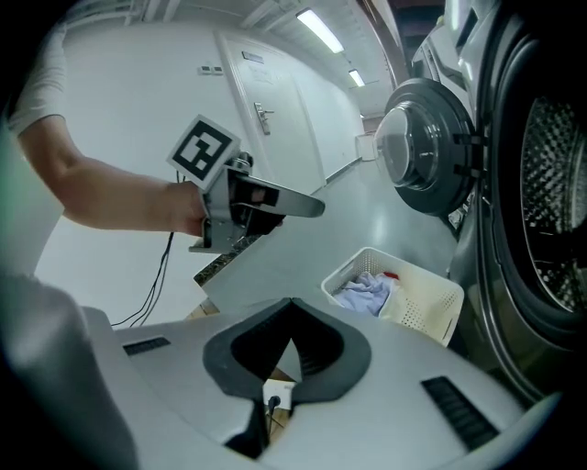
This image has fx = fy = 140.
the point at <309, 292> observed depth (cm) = 57.6
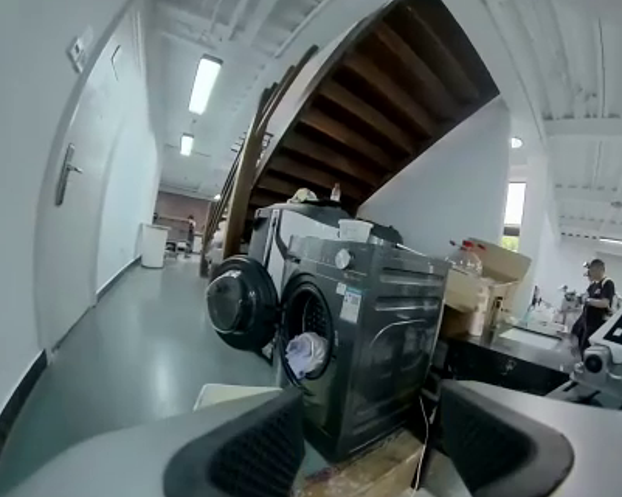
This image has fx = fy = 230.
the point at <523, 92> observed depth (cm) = 118.3
